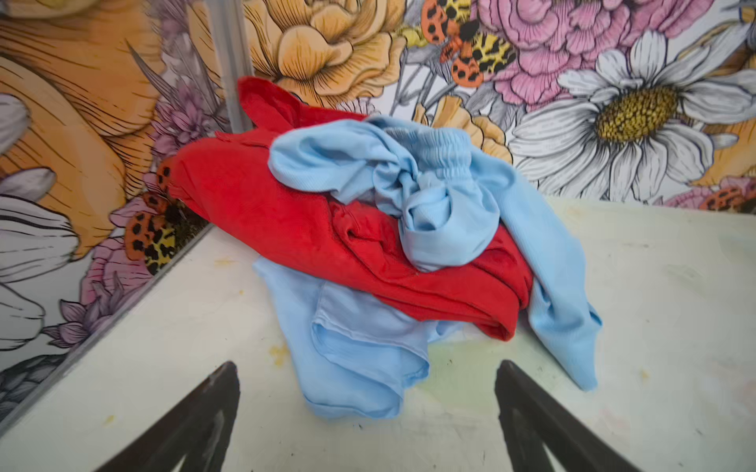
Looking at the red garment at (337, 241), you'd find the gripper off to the right in this shot.
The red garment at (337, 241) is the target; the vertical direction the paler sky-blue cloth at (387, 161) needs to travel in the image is down.
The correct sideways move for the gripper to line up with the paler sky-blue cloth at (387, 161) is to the right.
